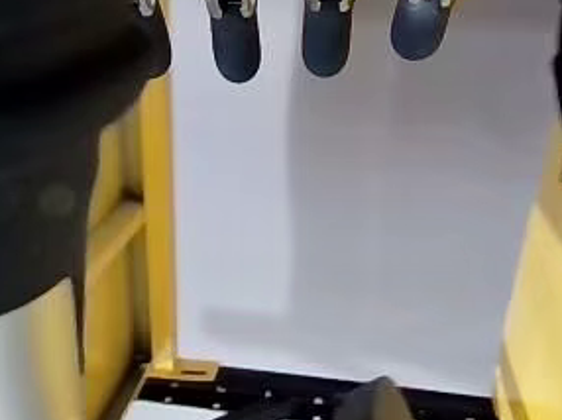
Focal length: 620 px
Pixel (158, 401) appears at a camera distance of 25.4 inches.
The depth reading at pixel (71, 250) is 2.8 inches.
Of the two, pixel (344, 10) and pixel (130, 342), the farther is pixel (130, 342).
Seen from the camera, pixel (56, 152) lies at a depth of 2.4 inches.
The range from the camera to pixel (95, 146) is 2.6 inches.
